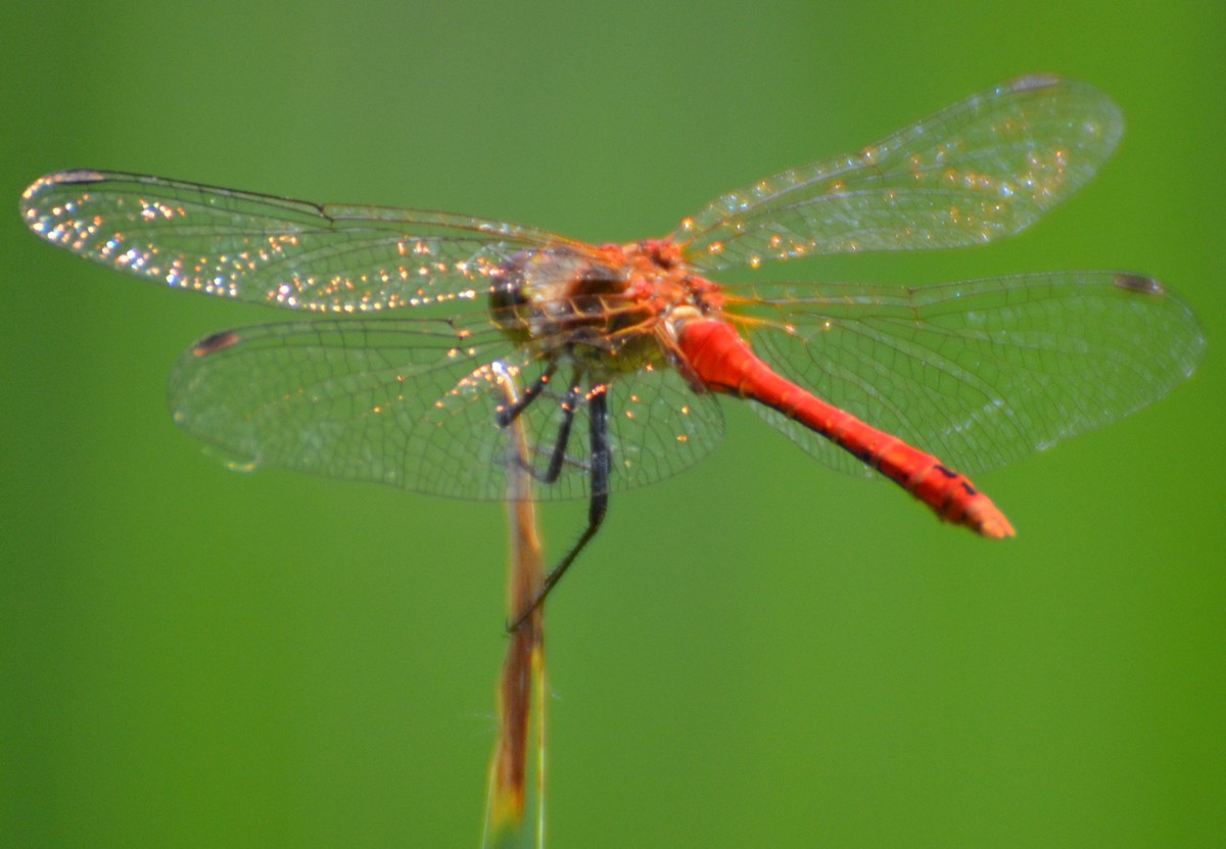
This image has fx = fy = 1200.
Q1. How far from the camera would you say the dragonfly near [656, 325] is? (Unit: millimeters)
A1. approx. 59 mm

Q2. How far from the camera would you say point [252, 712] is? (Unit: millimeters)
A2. approx. 67 mm

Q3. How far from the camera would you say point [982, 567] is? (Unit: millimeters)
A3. approx. 70 mm

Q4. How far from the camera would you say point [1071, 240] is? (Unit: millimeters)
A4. approx. 74 mm

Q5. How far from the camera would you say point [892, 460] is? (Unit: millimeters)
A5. approx. 54 mm

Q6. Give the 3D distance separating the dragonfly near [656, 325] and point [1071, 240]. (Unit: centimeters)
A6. approx. 3.1 cm

